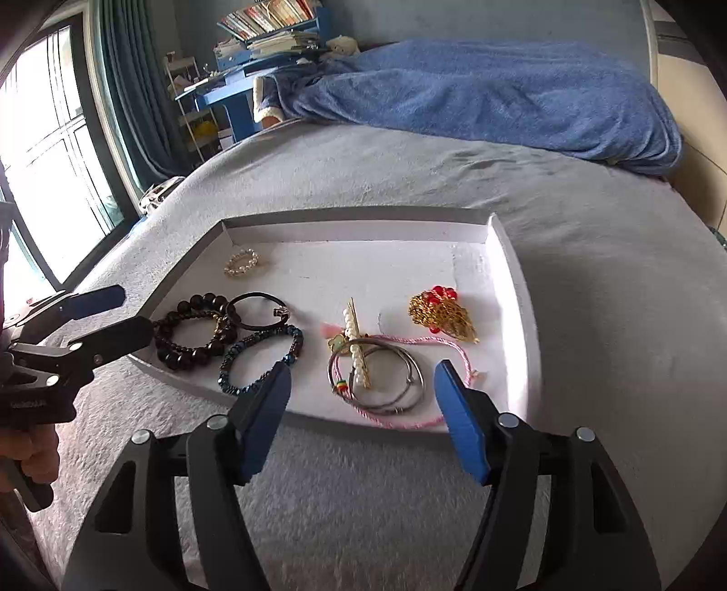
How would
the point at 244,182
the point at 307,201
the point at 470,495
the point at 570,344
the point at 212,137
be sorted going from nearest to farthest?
the point at 470,495 → the point at 570,344 → the point at 307,201 → the point at 244,182 → the point at 212,137

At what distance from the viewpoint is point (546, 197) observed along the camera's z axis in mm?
311

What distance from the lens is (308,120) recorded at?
750 mm

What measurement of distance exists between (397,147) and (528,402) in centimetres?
53.2

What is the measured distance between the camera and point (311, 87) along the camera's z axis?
711mm

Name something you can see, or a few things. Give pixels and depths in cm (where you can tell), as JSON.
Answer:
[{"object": "pearl-set hair clip", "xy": [357, 350], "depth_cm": 17.1}, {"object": "pink cord bracelet", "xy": [408, 421]}]

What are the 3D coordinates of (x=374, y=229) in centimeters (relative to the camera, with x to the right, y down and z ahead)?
(1.3, -6.4, 25.6)

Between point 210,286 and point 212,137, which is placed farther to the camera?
point 212,137

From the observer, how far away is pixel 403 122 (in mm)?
662

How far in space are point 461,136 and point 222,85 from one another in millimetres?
1314

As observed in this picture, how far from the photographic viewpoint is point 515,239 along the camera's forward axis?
25.1 cm

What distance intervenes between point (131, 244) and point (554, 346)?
581 millimetres

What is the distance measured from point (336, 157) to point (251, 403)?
0.51 meters

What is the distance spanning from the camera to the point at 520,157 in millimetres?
446

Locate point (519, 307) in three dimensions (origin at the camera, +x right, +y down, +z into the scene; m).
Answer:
(0.097, 0.005, 0.152)

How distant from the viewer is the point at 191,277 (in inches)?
9.74

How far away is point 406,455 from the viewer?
129 mm

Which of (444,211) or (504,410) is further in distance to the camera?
(444,211)
